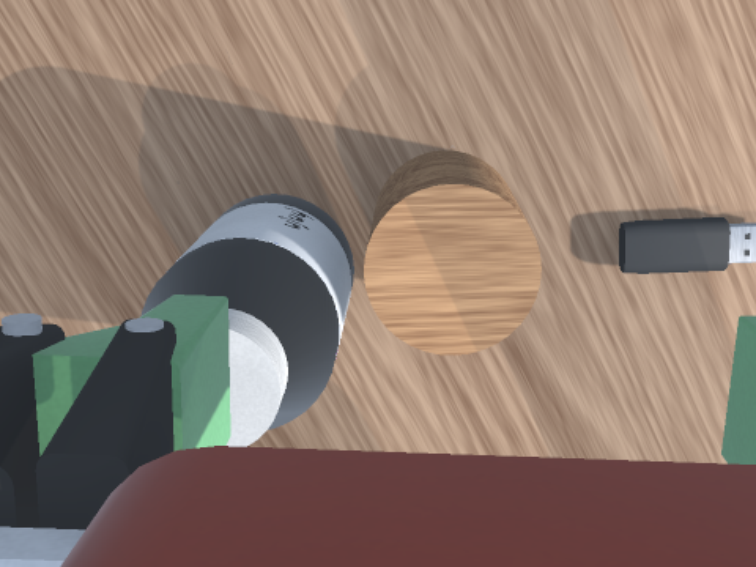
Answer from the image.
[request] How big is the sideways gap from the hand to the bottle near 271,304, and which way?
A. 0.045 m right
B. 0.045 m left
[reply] B. 0.045 m left
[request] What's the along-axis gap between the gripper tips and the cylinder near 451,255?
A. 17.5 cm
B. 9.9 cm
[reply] B. 9.9 cm
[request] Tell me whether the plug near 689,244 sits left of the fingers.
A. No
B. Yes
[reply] A. No
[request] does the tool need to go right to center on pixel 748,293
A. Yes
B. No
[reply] A. Yes
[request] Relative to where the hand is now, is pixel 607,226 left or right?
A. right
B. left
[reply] A. right
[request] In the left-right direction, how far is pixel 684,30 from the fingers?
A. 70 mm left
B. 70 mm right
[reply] B. 70 mm right
